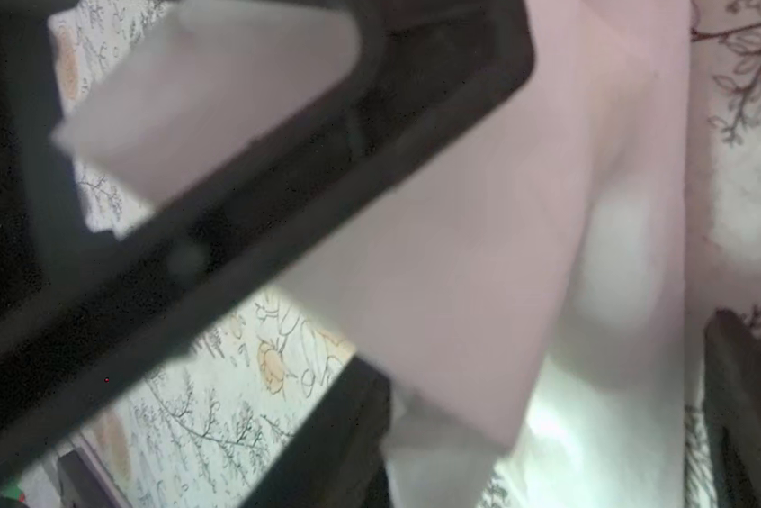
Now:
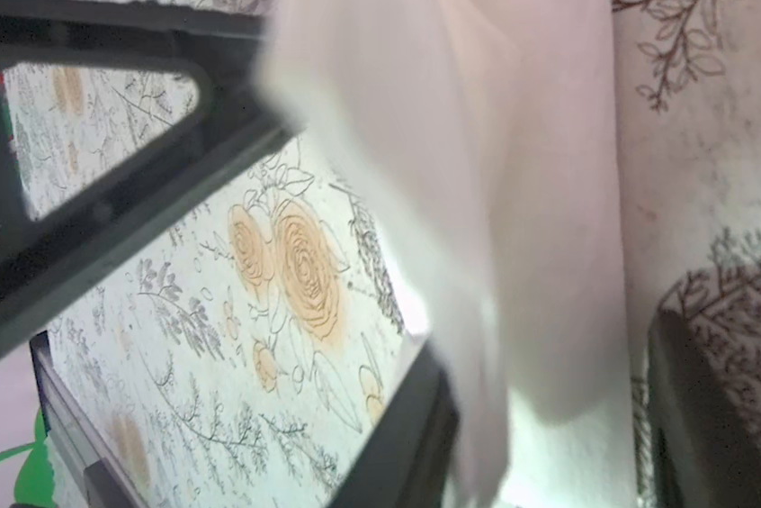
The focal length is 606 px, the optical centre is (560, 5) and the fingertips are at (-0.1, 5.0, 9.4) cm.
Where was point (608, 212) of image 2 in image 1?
[673, 241]
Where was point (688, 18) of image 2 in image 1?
out of view
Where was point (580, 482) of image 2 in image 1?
[631, 507]
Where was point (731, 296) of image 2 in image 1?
out of view
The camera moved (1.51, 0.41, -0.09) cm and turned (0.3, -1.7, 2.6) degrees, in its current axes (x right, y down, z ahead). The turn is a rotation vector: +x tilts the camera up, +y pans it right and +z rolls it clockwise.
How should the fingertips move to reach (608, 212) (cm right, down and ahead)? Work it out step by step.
Same point in image 1: (673, 241)
Lens distortion: small
Without the rotation = (673, 241) rotated by (-0.3, 1.7, -2.6) degrees = (703, 240)
Disparity in x = 703 - 608 = 95 px
Pixels from centre = 703 - 560 = 143 px
Depth = (focal length * move right - pixels from centre * move ahead) / disparity = (606 * 1.51 - 143 * (-0.09)) / 95 = (915.06 - (-12.87)) / 95 = 927.93 / 95 = 9.8 cm
Right of the camera ≈ 0.8 cm
Down from the camera ≈ 3.1 cm
Offset = (right, down, depth) - fingertips = (0.8, 3.1, 9.8) - (-0.1, 5.0, 9.4) = (0.9, -1.9, 0.4) cm
If I closed now, would that point be between the fingertips? maybe
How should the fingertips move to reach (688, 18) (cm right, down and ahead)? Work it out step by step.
Same point in image 1: out of view, so can't triangulate
Depth by eye ≈ 8.8 cm
Right of the camera = (x - centre x) * depth / focal length = (688 - 560) * 8.8 / 606 = 1.9 cm
Down from the camera = (y - centre y) * depth / focal length = (18 - 5) * 8.8 / 606 = 0.2 cm
Offset = (right, down, depth) - fingertips = (1.9, 0.2, 8.8) - (-0.1, 5.0, 9.4) = (2.0, -4.8, -0.6) cm
If I closed now, would that point be between the fingertips? no
